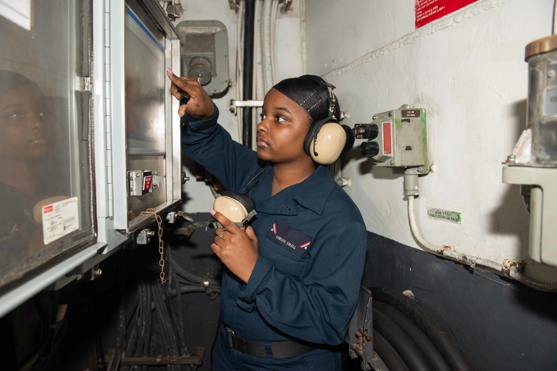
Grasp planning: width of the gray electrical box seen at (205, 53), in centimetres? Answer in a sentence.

The gray electrical box seen at (205, 53) measures 19.0 cm across.

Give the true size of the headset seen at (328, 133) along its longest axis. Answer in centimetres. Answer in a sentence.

The real-world length of the headset seen at (328, 133) comes to approximately 20.2 cm.

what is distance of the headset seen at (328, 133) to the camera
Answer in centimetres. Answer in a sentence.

The headset seen at (328, 133) has a depth from the camera of 96.8 cm.

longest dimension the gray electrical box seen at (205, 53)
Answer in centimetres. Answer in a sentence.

The longest measurement of the gray electrical box seen at (205, 53) is around 29.5 cm.

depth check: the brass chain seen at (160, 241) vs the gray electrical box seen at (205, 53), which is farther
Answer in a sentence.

Ranking the brass chain seen at (160, 241) and the gray electrical box seen at (205, 53) by depth, the farther comes out as the gray electrical box.

